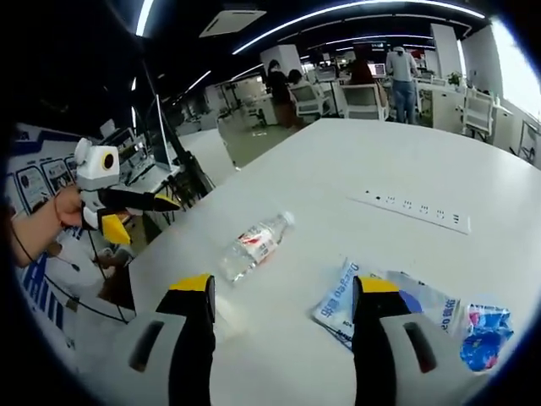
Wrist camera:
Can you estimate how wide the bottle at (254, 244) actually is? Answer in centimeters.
5.8 cm or so.
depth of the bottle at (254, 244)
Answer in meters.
0.297 m or so.
